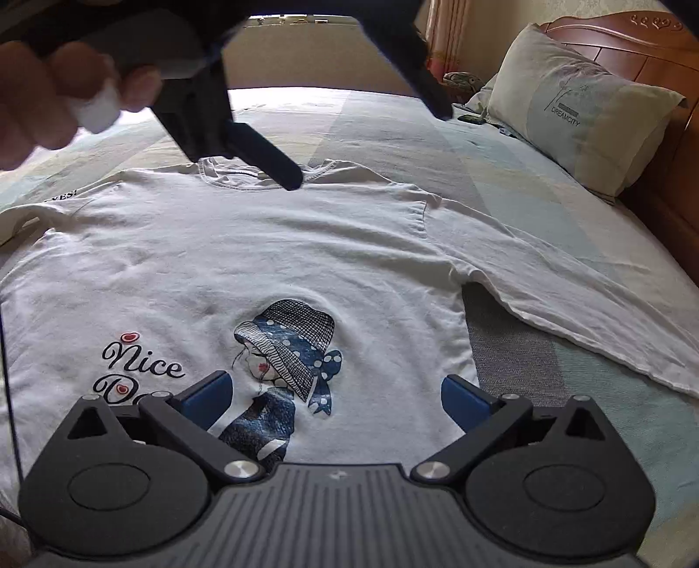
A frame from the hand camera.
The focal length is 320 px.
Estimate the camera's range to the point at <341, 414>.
About 0.171 m
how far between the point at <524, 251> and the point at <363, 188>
About 0.199 m
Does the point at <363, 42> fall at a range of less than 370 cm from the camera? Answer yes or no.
Yes
